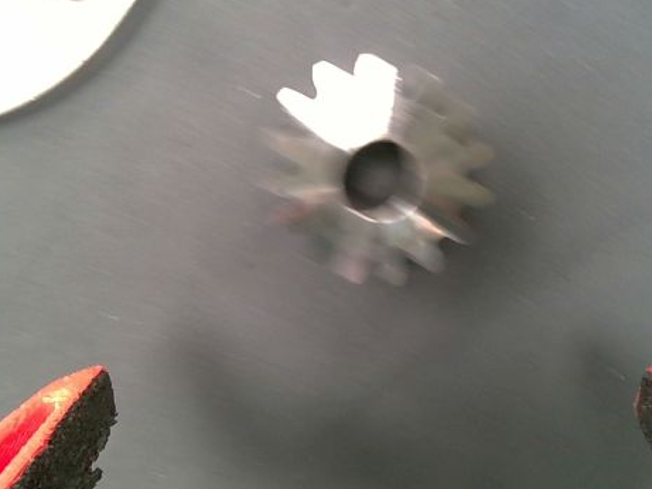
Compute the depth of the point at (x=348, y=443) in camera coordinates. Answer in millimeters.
134
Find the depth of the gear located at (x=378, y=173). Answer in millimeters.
118
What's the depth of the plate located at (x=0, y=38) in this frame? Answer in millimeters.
114
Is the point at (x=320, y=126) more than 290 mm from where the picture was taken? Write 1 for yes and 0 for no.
0
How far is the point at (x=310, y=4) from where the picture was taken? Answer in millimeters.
114
